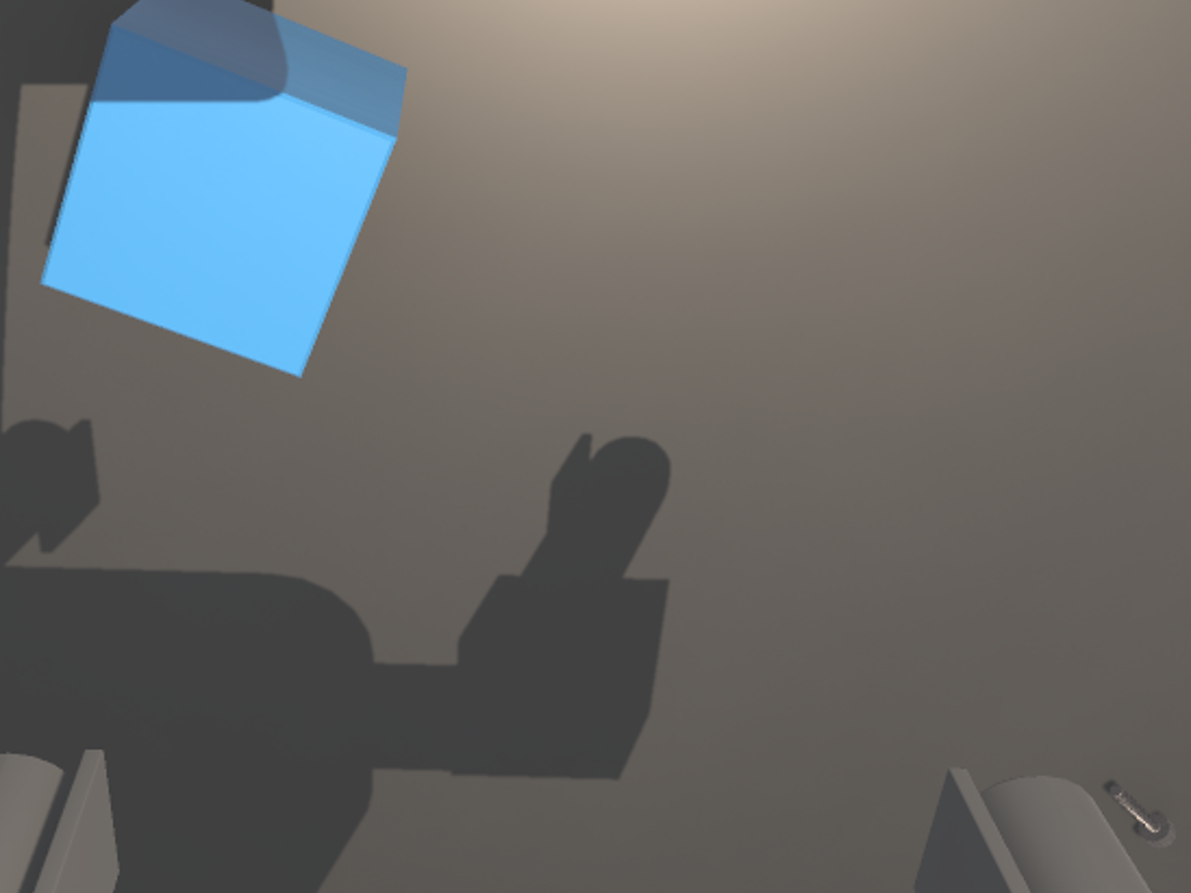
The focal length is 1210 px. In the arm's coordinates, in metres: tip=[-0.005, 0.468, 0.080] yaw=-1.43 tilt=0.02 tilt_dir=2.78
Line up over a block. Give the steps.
Block: at (224, 172)
Where the gripper would land: (491, 278)
Gap right in the picture ~ -0.040 m
Gap up in the picture ~ 0.032 m
Picture right, in the arm's axes = (cos(yaw), sin(yaw)) = (cos(-1.43), sin(-1.43)) = (0.140, -0.990)
Picture up, in the arm's axes = (-sin(yaw), cos(yaw)) = (0.990, 0.140)
Move = gap right * picture right + gap up * picture up = -0.040 * (0.140, -0.990) + 0.032 * (0.990, 0.140) = (0.026, 0.044) m
New position = tip + move = (-0.005, 0.468) + (0.026, 0.044) = (0.021, 0.512) m
Length of the move = sqrt(0.026**2 + 0.044**2) = 0.051 m
Already lined up (within 0.02 m)? 0.051 >= 0.02, so no
